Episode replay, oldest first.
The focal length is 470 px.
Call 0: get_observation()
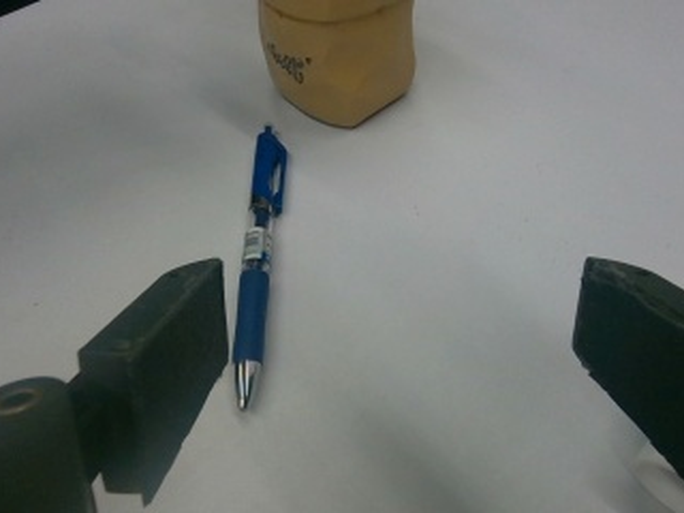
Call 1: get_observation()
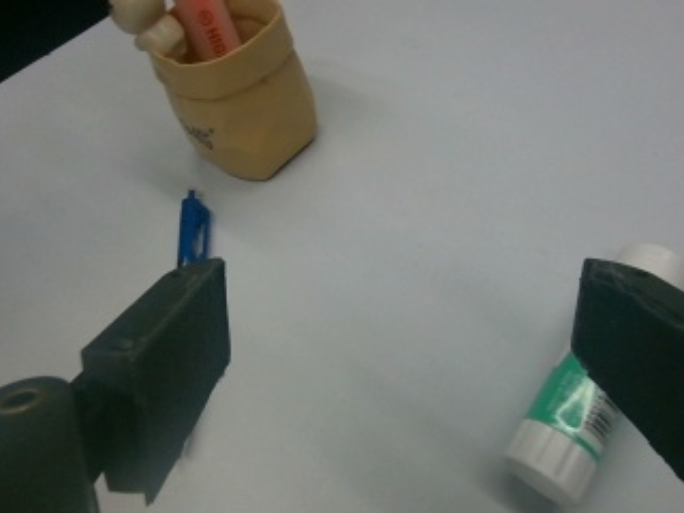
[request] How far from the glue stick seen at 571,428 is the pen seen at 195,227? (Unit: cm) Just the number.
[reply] 19.7
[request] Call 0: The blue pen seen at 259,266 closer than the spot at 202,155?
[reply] Yes.
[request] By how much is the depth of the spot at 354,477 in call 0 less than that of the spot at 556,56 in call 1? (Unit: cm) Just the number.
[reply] 13.0
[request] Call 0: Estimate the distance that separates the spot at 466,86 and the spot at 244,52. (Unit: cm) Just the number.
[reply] 14.6
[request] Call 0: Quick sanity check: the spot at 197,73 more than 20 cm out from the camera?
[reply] Yes.
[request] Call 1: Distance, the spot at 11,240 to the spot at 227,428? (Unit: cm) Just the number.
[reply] 20.3
